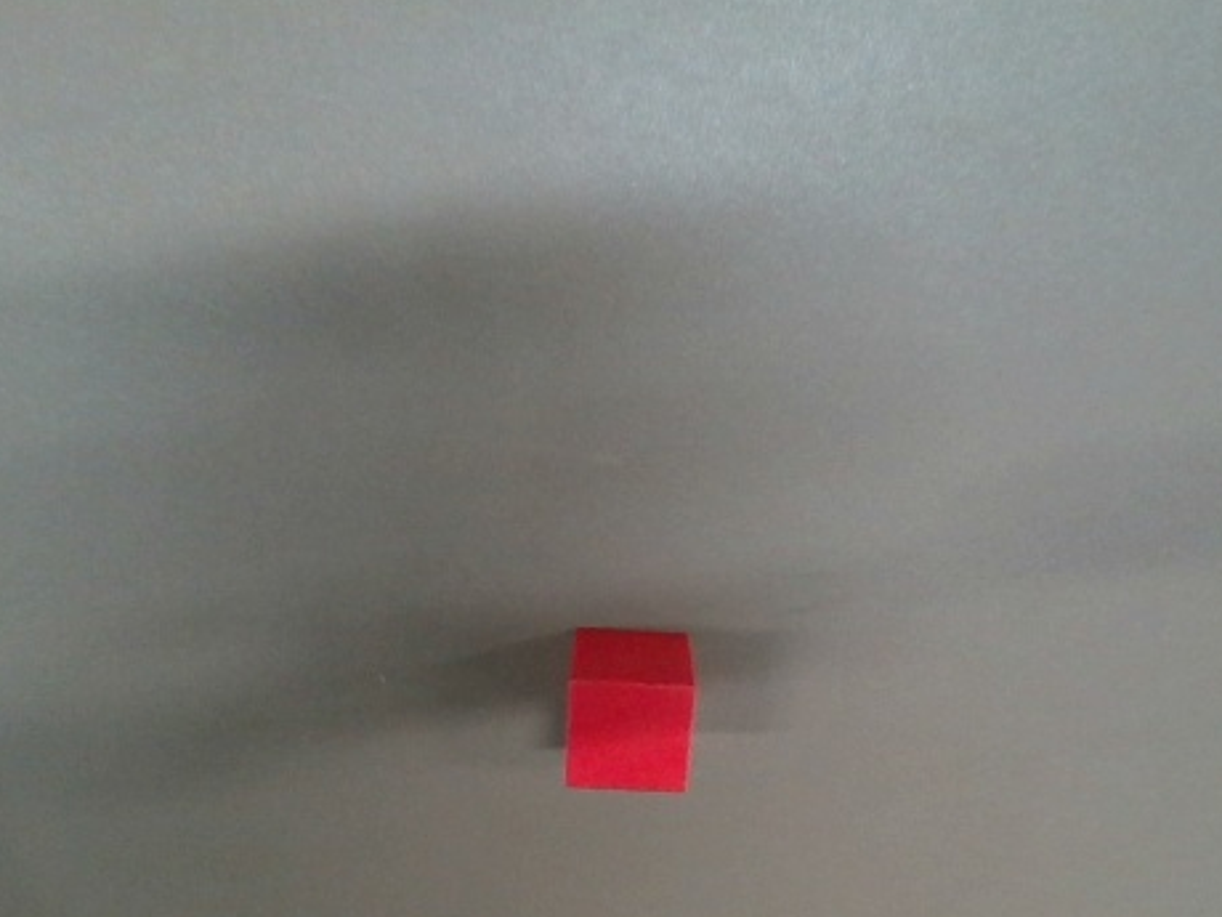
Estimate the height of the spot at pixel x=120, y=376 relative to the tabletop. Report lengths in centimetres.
Its height is 0.0 cm.

